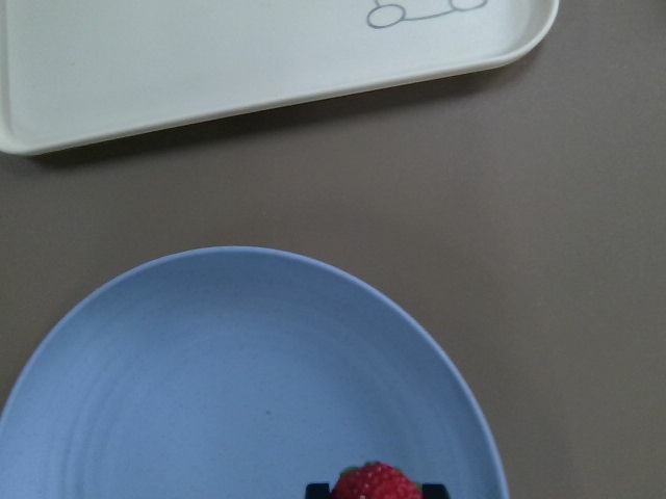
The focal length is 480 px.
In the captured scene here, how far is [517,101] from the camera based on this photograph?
0.231 meters

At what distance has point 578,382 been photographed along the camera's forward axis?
21.2 cm

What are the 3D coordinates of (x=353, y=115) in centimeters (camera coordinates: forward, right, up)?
(24.2, 1.0, 6.7)

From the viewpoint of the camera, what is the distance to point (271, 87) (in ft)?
0.808

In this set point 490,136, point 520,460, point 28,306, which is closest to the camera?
point 520,460

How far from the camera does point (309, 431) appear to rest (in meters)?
0.223

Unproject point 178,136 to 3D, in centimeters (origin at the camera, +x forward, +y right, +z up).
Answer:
(25.4, -8.2, 5.9)

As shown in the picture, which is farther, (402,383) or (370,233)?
(370,233)

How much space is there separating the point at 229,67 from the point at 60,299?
5.93 inches

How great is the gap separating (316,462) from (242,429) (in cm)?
3.8

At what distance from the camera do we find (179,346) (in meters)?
0.234

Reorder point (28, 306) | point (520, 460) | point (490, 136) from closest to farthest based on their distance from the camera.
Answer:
point (520, 460)
point (490, 136)
point (28, 306)

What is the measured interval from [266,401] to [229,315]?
4.4 cm

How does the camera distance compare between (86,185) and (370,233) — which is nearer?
(370,233)

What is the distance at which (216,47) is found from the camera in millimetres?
255

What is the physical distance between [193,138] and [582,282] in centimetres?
20.3

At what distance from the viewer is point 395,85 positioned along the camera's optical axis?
240 mm

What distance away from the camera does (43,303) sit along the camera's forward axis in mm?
253

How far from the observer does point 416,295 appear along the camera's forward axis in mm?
227

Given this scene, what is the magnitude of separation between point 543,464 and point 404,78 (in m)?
0.186

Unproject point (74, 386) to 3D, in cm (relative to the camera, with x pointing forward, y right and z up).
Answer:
(22.9, -12.4, -6.6)

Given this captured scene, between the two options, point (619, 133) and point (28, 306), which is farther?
point (28, 306)

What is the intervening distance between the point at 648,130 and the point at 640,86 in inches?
0.84
